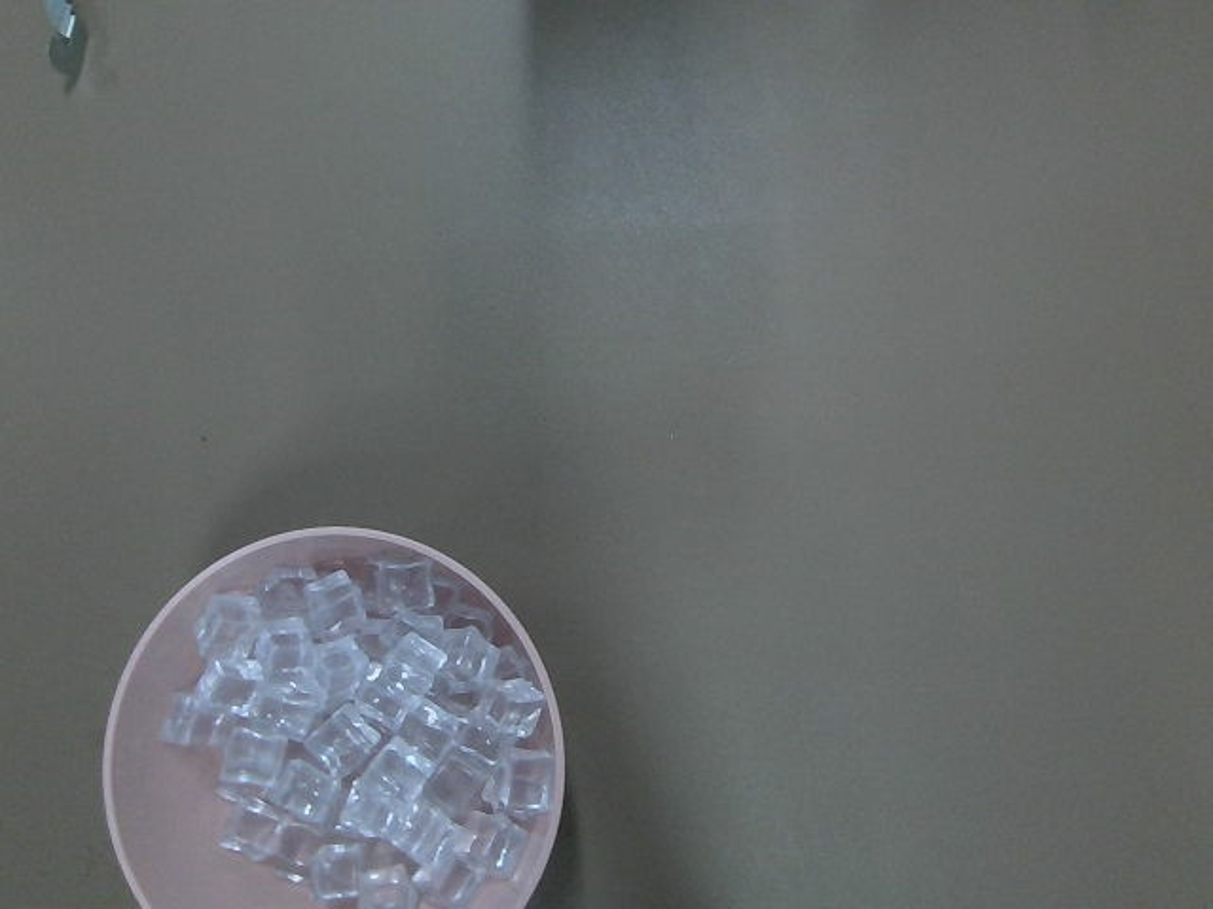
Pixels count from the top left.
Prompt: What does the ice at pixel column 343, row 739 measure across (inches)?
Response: 1.2 inches.

